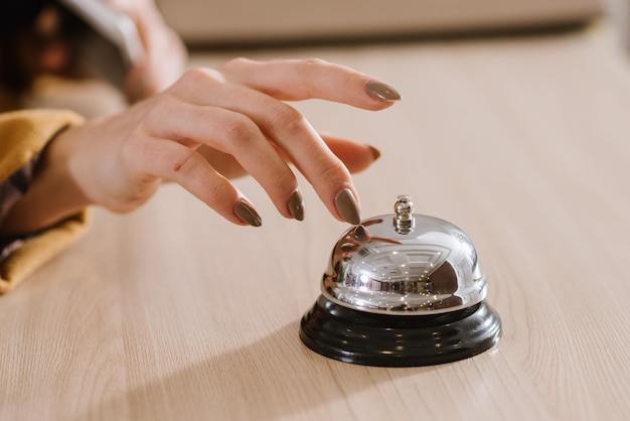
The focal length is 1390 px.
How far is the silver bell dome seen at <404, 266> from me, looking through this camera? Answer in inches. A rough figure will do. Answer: 23 inches
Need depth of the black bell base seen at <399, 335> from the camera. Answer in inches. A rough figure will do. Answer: 23 inches
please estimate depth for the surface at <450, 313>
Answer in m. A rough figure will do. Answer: 0.59 metres
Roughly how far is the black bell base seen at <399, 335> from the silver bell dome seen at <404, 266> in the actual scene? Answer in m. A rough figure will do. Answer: 0.03 metres
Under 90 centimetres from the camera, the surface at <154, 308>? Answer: yes
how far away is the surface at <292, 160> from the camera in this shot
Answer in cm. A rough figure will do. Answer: 64 centimetres
